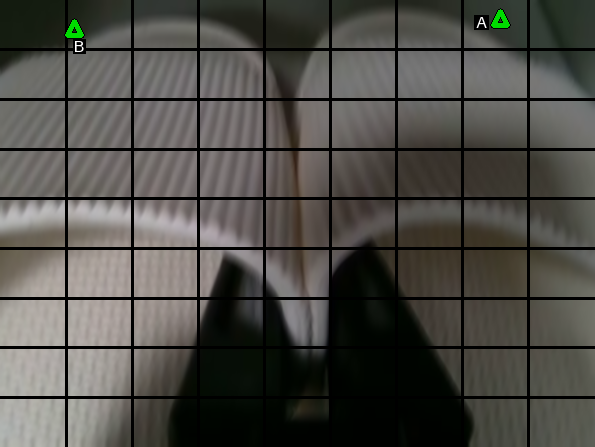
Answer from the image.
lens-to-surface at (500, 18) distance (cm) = 23.3
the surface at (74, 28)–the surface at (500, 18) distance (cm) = 21.1
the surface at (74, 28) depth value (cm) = 21.1
